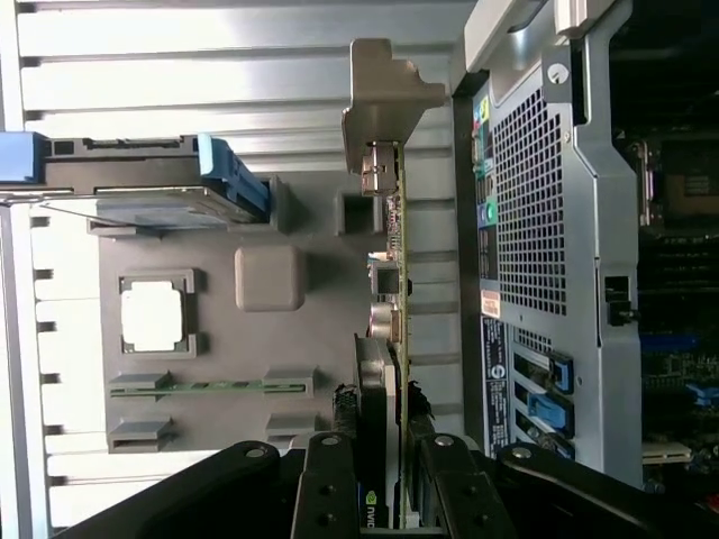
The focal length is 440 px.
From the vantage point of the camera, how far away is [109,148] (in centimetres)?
18.0

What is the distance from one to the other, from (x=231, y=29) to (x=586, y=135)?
27.5 cm

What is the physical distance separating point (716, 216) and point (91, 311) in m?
0.477

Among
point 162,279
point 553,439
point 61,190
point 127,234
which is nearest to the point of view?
point 61,190

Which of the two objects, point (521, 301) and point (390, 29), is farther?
point (390, 29)

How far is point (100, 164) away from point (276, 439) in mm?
220

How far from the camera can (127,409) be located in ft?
1.072

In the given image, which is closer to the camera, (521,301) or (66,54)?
(521,301)

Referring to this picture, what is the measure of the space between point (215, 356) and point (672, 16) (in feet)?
1.239

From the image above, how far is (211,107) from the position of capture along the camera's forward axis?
336 mm

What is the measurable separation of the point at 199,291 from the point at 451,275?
19.1cm

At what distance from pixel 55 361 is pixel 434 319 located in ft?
0.968

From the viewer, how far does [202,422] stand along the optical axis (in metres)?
0.332

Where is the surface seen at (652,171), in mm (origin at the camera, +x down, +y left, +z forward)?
(-76, -216, 321)

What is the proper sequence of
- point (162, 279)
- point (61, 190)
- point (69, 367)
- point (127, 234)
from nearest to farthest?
point (61, 190), point (127, 234), point (162, 279), point (69, 367)

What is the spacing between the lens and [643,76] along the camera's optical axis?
32.2 cm

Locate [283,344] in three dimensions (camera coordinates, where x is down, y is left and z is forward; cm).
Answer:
(5.3, 5.7, 33.5)

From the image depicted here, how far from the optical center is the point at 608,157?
0.181 m

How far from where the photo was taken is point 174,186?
181 mm

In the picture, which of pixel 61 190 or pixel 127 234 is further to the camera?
pixel 127 234

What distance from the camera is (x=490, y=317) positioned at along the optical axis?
0.309m

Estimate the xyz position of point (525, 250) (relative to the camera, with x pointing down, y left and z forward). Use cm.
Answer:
(-1.3, -9.3, 24.5)

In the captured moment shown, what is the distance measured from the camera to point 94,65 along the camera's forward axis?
1.098 ft
